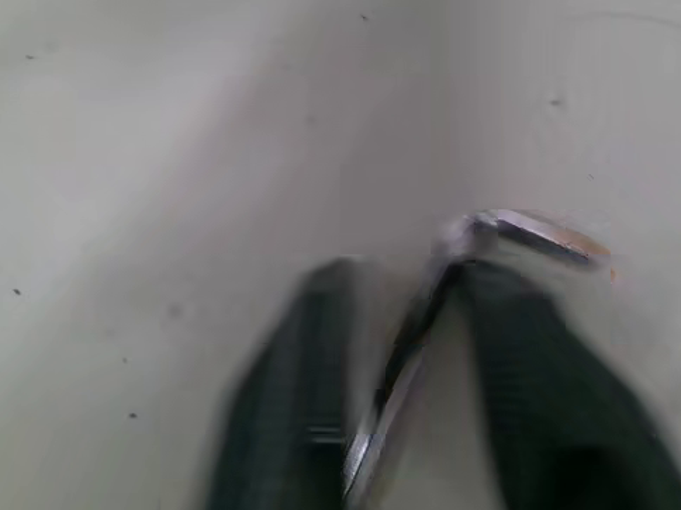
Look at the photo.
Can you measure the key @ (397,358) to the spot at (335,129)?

1.8 in.

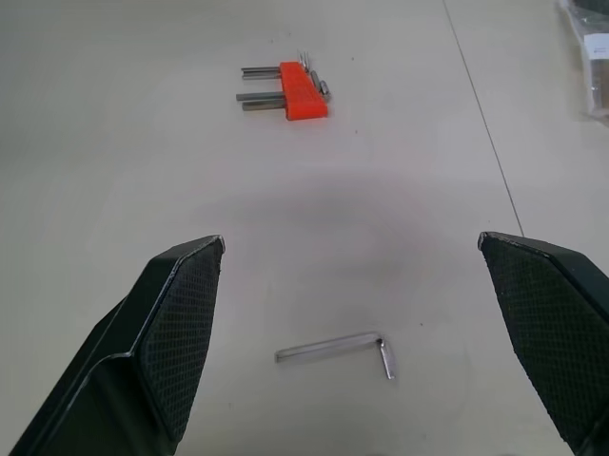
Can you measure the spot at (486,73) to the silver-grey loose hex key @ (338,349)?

11.3 in.

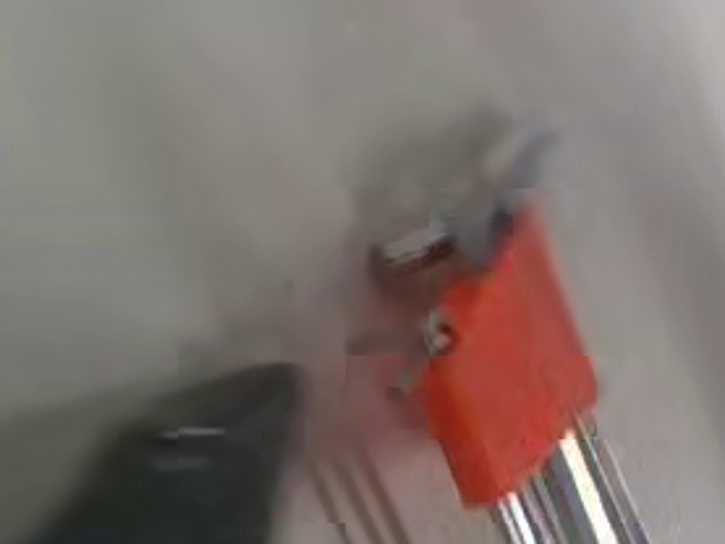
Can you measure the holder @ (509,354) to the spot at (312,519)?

1.0 in.

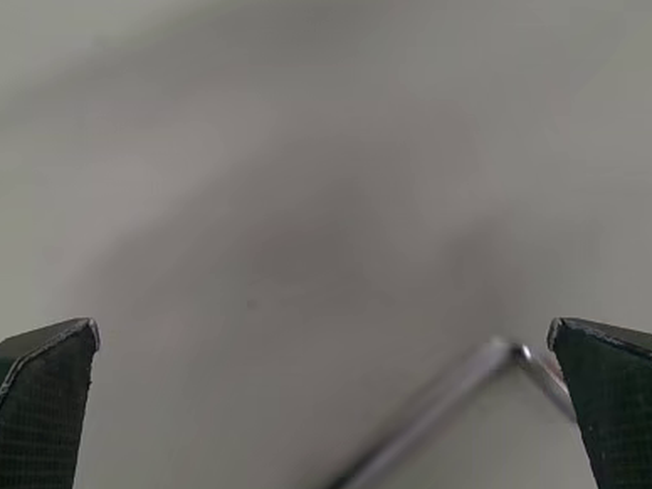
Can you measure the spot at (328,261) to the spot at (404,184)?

1.0 in.

